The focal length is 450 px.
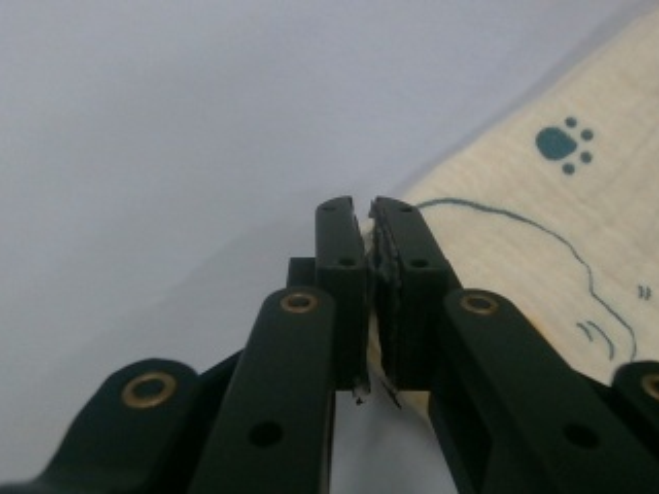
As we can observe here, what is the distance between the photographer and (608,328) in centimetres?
11.7

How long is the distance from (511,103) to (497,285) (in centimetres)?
6.3

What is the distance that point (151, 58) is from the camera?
5.46 inches

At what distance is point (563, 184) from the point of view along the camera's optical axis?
5.08 inches

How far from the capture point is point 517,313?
2.82 inches

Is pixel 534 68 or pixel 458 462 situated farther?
pixel 534 68

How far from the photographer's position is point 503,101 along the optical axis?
14.1 cm

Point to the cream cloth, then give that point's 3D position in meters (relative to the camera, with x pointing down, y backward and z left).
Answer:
(600, 206), at (-0.012, -0.128, -0.079)

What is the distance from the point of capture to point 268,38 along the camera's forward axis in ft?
0.476

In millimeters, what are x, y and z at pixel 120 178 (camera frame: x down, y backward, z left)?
(-19, -124, 58)

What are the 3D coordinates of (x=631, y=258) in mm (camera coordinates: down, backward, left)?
(3, -124, -85)

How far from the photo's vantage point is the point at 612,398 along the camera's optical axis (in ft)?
0.200

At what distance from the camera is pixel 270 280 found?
11.7cm

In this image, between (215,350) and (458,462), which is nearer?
(458,462)

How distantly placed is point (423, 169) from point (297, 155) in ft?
0.120

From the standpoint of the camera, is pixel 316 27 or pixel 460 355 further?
pixel 316 27

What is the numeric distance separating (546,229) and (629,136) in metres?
0.047
